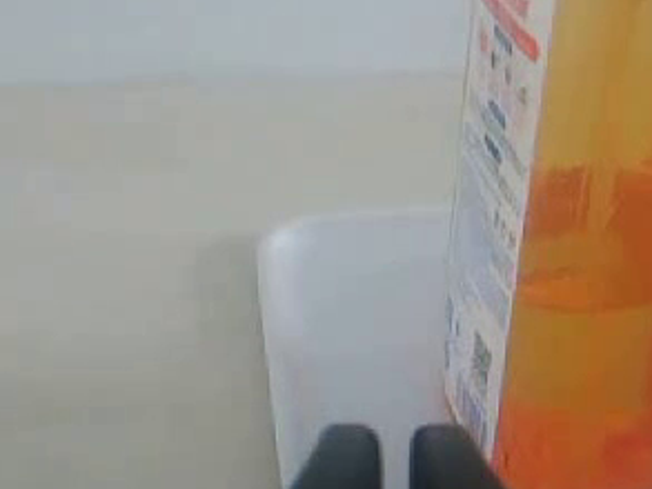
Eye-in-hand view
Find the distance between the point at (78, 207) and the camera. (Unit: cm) 55.9
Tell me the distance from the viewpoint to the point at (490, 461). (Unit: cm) 36.0
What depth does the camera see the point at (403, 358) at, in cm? 44.6
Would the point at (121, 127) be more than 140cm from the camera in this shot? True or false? False.
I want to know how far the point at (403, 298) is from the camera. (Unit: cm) 48.1
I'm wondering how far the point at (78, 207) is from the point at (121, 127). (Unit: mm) 91
